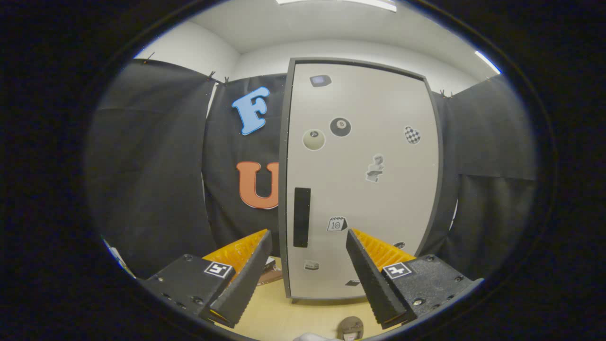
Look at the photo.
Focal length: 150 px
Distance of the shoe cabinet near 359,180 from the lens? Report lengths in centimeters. 28.9 centimeters
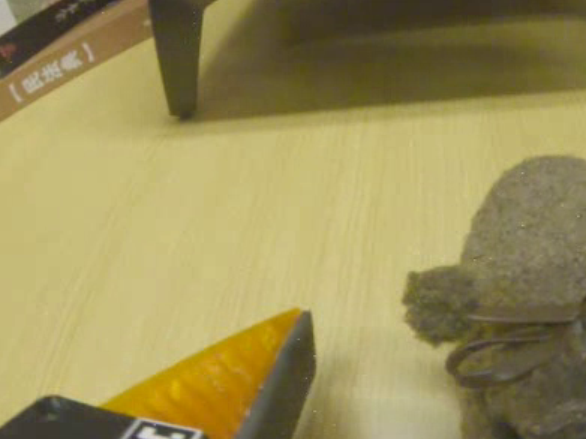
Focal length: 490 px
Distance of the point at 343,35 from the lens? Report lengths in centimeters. 36.6 centimeters
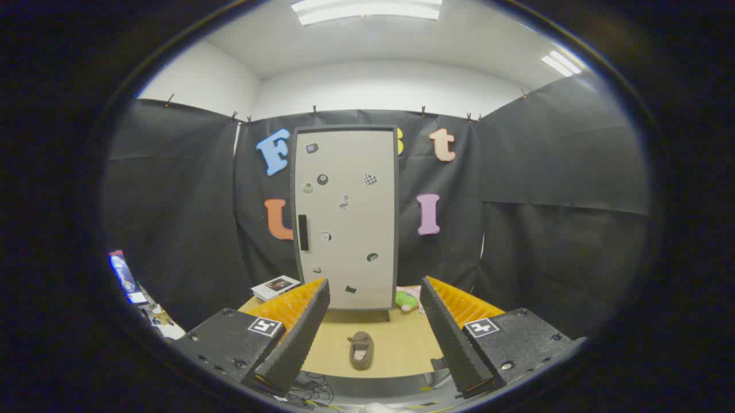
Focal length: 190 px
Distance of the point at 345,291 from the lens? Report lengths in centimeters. 67.4 centimeters
